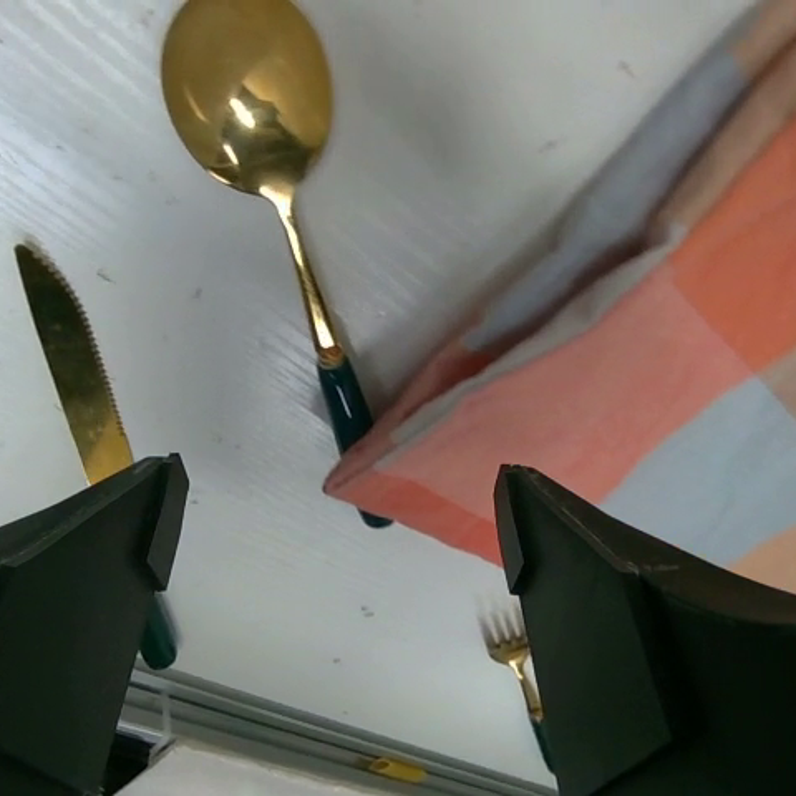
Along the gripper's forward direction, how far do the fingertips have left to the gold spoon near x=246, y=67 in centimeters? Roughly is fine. about 8 centimetres
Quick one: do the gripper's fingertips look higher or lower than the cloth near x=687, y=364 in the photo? lower
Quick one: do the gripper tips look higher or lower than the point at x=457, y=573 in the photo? higher
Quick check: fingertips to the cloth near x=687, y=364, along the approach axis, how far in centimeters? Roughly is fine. about 7 centimetres
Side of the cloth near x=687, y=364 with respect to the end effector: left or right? right
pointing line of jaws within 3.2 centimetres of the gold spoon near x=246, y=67 no
